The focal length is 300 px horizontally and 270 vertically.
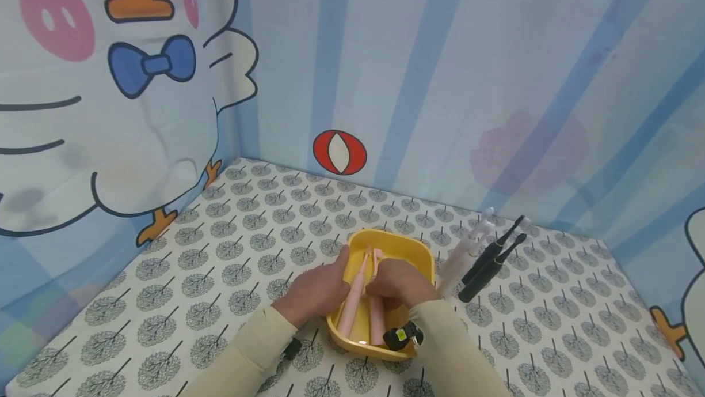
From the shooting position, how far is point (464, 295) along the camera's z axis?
0.566 m

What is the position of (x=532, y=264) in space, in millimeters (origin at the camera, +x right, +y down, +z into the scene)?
(407, 166, 667)

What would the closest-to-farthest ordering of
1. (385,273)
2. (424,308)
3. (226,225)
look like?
(424,308)
(385,273)
(226,225)

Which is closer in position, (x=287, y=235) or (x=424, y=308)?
(x=424, y=308)

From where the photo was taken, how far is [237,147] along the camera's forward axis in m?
0.780

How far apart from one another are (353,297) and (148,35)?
524 mm

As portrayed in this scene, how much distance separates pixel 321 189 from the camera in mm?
752

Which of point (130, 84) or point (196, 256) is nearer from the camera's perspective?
point (130, 84)

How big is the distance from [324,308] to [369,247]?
8.27 inches

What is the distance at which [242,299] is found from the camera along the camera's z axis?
494mm

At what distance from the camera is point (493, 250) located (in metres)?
0.548

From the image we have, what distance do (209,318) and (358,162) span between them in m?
0.484

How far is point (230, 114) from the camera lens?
716mm

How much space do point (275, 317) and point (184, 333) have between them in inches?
6.74

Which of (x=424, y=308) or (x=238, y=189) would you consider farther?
(x=238, y=189)

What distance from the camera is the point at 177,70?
0.473 m

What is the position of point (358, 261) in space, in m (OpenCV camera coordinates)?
(0.013, 0.138, 0.588)

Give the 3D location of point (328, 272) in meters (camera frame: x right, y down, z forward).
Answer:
(-0.037, 0.124, 0.449)

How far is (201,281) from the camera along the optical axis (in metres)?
0.510

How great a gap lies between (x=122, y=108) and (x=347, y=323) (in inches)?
18.61

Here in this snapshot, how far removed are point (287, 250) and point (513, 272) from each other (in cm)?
48.7

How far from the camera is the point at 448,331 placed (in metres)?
0.358

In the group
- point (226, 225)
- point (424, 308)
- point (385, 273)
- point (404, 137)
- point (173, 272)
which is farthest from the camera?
point (404, 137)
